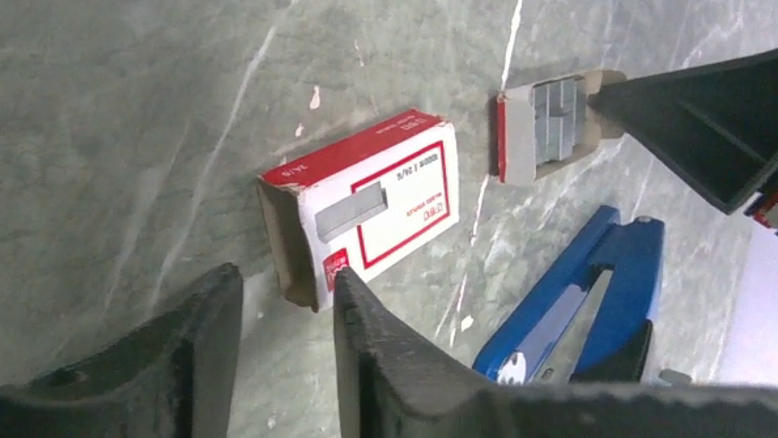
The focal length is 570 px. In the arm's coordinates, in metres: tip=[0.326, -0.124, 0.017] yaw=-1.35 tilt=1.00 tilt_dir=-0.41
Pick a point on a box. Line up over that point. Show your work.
Box: at (357, 200)
Spot straight below the gripper: (256, 267)
Error right in the image ~ 0.023 m
Error up in the image ~ 0.019 m
Image right, in the arm's axes = (cos(yaw), sin(yaw)) = (cos(-1.35), sin(-1.35)) = (0.219, -0.976)
Image up, in the arm's axes = (-sin(yaw), cos(yaw)) = (0.976, 0.219)
Move = error right * image right + error up * image up = 0.023 * (0.219, -0.976) + 0.019 * (0.976, 0.219) = (0.024, -0.018) m
Target = tip + move = (0.326, -0.124) + (0.024, -0.018) = (0.350, -0.142) m
Length of the move = sqrt(0.024**2 + (-0.018)**2) = 0.030 m
Lined up before moving (within 0.02 m)? 0.030 >= 0.02, so no
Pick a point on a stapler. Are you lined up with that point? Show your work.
Stapler: at (600, 277)
Spot straight below the gripper: (256, 267)
Error right in the image ~ 0.203 m
Error up in the image ~ -0.034 m
Image right, in the arm's axes = (cos(yaw), sin(yaw)) = (cos(-1.35), sin(-1.35)) = (0.219, -0.976)
Image up, in the arm's axes = (-sin(yaw), cos(yaw)) = (0.976, 0.219)
Move = error right * image right + error up * image up = 0.203 * (0.219, -0.976) + (-0.034) * (0.976, 0.219) = (0.011, -0.206) m
Target = tip + move = (0.326, -0.124) + (0.011, -0.206) = (0.337, -0.330) m
Length of the move = sqrt(0.011**2 + (-0.206)**2) = 0.206 m
Lined up (within 0.02 m)? 0.206 >= 0.02, so no
